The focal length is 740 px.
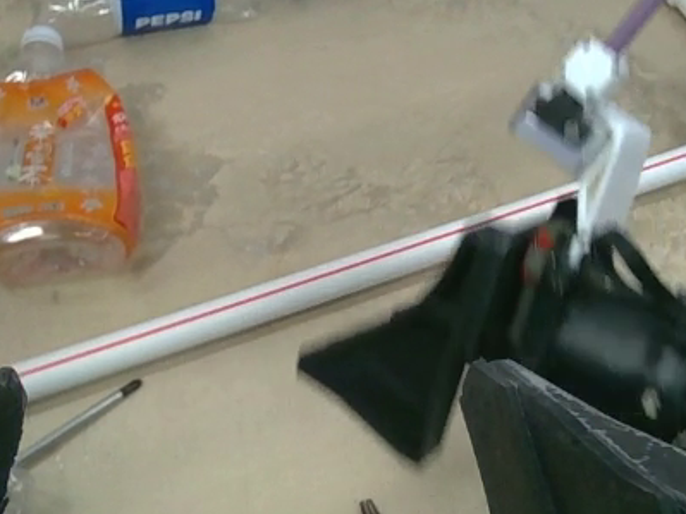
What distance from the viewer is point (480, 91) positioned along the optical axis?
62.0 cm

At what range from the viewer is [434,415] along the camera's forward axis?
29.7 centimetres

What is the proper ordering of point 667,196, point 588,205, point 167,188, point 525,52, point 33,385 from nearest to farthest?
point 588,205 → point 33,385 → point 167,188 → point 667,196 → point 525,52

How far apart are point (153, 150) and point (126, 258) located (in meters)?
0.100

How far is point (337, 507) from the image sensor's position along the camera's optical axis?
451mm

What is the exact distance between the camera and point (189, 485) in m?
0.445

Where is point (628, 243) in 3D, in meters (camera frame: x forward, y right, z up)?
(0.289, 0.108, 0.005)

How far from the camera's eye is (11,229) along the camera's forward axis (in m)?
0.436

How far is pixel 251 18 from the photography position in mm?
625

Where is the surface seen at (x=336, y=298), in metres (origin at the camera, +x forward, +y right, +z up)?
(0.507, -0.006, -0.028)

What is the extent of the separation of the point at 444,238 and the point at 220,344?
17.1 centimetres

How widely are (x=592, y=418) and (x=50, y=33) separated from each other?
0.525 metres

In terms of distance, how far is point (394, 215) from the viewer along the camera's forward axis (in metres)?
0.554

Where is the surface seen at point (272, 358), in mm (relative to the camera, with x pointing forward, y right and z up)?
(489, -47, -67)

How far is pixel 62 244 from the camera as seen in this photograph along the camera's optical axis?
1.485 feet

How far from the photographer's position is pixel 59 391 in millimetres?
452

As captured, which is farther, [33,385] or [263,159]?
[263,159]

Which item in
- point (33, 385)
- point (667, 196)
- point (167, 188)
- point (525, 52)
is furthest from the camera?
point (525, 52)

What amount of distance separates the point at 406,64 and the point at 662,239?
0.244 m

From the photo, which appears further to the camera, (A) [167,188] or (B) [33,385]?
(A) [167,188]

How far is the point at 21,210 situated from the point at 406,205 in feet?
0.887

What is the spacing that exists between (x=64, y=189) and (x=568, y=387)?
324 millimetres
